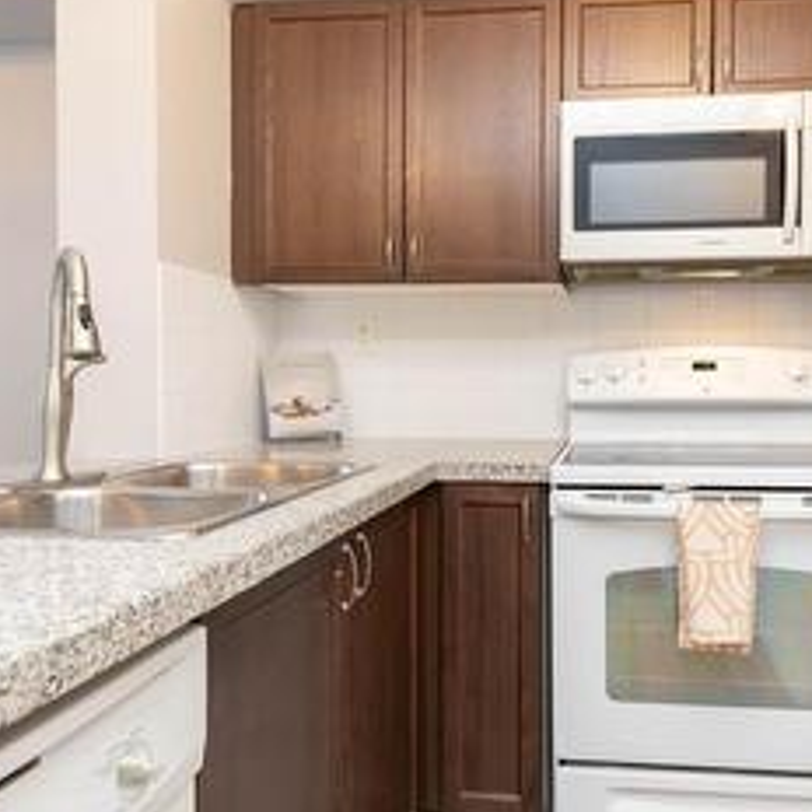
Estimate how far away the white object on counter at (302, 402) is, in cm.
256.4
